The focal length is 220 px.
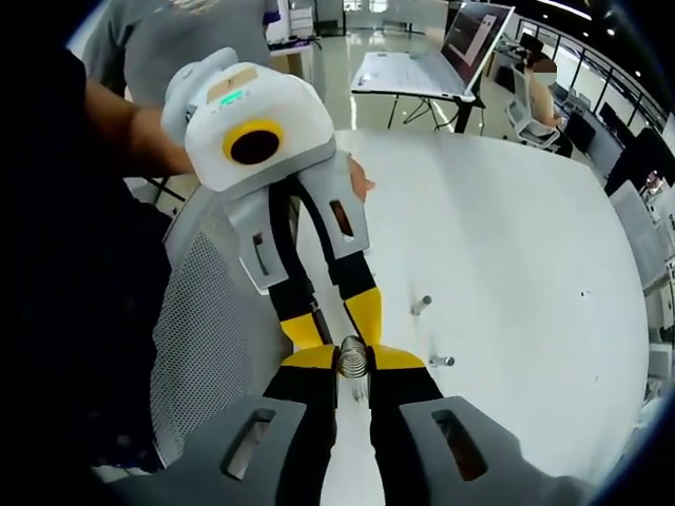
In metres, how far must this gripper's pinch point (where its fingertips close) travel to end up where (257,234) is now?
0.09

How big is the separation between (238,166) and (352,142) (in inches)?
17.59

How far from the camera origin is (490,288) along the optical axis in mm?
302

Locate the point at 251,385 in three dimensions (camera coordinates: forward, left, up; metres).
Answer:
(0.227, 0.121, -0.176)

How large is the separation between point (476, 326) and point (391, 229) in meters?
0.21

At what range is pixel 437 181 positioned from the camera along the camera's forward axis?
412 mm

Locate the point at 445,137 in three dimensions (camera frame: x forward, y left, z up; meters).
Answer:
(0.492, -0.260, 0.288)

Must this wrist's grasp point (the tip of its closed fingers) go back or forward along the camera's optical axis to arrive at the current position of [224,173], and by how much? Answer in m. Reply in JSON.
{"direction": "back", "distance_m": 0.034}

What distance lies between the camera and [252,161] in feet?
0.30

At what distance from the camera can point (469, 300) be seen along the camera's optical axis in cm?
29.6

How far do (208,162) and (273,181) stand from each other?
45mm

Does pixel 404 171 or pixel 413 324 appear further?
pixel 404 171

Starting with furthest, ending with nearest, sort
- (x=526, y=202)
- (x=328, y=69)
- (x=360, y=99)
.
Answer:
(x=328, y=69) > (x=360, y=99) > (x=526, y=202)

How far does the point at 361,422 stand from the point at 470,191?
1.486 feet

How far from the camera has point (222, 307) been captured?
0.23 meters

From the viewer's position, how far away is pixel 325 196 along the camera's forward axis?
0.413 feet

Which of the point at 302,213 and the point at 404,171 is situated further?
the point at 404,171

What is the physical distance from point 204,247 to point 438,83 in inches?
20.68

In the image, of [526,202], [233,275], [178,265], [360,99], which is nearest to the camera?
[178,265]

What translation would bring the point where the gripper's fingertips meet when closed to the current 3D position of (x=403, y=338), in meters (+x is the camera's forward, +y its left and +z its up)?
(0.153, -0.074, -0.062)

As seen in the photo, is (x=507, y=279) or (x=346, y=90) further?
(x=346, y=90)

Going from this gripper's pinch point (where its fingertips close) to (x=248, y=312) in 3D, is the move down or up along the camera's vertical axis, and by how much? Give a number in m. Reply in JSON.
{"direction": "down", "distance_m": 0.025}

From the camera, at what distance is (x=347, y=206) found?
0.414 feet

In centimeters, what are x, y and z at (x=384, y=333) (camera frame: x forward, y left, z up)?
(28.3, -5.2, -11.6)

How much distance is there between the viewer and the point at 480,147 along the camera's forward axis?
47.7 centimetres

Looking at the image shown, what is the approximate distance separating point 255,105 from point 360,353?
12.3 centimetres

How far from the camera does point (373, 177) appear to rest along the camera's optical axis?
0.42 metres
